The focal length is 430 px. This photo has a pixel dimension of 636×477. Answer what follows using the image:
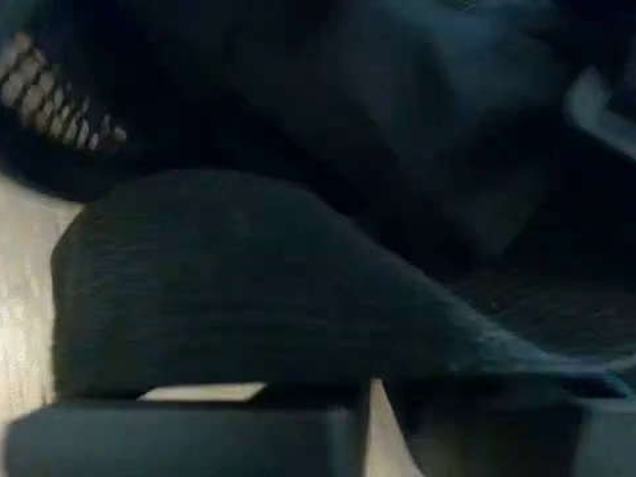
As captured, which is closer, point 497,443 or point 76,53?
point 497,443

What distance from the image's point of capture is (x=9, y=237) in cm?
10.0

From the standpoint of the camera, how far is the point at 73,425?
0.036 meters

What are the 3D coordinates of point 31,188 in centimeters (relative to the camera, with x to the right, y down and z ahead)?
(-6.6, -1.2, 10.4)

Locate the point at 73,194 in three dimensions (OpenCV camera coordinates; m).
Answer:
(-0.059, -0.011, 0.107)

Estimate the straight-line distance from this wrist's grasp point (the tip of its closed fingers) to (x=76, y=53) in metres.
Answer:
0.103

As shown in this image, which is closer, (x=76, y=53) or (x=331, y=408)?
(x=331, y=408)

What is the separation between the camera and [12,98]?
0.105 meters

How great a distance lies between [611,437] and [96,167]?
0.118 m

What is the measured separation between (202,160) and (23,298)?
0.056 metres

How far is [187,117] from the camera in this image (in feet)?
0.417

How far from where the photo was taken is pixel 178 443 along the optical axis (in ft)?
0.119

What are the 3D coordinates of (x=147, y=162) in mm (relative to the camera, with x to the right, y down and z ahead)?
(-46, -21, 121)

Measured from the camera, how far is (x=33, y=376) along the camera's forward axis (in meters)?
0.093

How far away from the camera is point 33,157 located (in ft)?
0.349

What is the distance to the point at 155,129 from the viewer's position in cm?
12.4

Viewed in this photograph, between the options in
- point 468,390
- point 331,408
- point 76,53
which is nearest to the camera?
point 331,408

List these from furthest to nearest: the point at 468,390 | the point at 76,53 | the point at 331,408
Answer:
the point at 76,53 > the point at 468,390 > the point at 331,408

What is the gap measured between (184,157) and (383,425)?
9.6 cm

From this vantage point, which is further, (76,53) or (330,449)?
(76,53)

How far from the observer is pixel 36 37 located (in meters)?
0.107

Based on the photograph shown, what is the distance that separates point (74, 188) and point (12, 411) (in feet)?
0.164

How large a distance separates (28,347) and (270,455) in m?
0.082

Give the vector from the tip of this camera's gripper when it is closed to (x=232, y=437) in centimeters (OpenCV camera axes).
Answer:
(-2.5, -0.3, -7.2)
